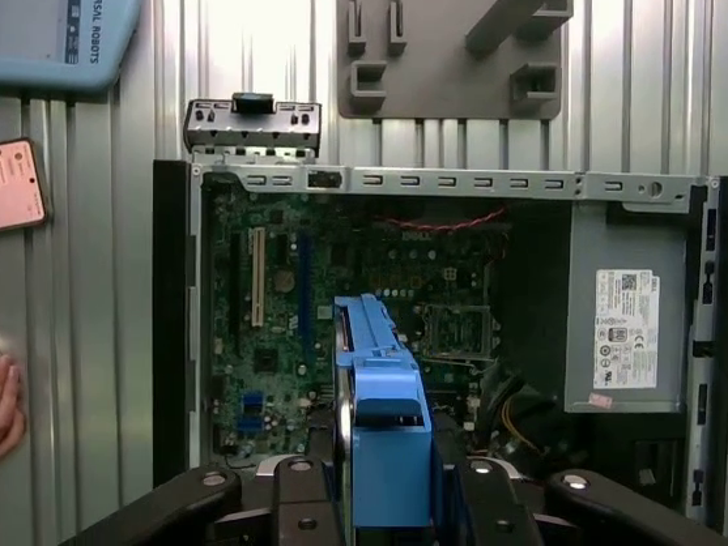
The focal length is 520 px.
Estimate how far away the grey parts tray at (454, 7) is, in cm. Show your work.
Real size ≈ 19.6 cm
Opposite edges: (339, 18), (567, 18)
Apparent size = 567 - 339 = 228 px
Distance from the camera = focal length × real size / apparent size = 520 × 19.6 / 228 = 44.7 cm
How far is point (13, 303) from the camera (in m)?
0.463
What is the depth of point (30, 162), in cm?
44.6
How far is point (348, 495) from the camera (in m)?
0.134
